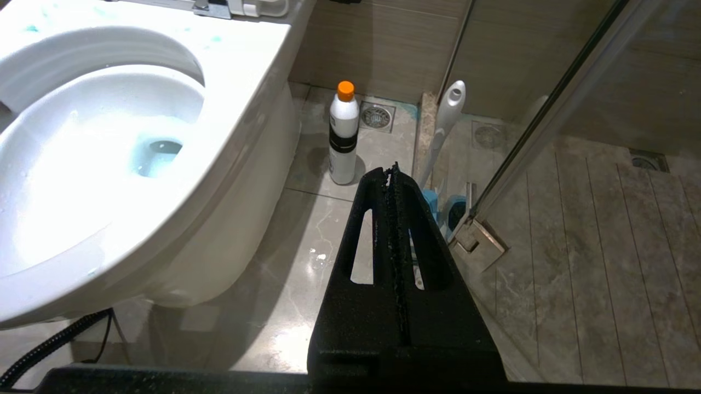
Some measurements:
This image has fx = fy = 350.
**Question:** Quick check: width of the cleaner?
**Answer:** Roughly 56 mm.

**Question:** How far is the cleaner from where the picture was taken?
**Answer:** Roughly 697 mm.

